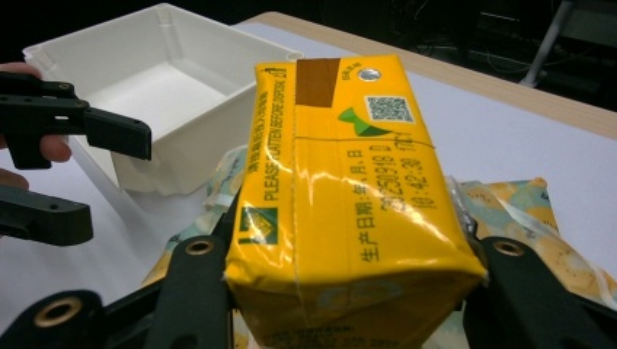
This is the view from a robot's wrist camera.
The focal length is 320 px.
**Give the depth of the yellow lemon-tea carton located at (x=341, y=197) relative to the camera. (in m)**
0.071m.

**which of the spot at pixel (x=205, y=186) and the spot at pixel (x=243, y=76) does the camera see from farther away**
The spot at pixel (x=243, y=76).

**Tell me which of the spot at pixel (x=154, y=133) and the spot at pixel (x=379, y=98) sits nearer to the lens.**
The spot at pixel (x=379, y=98).

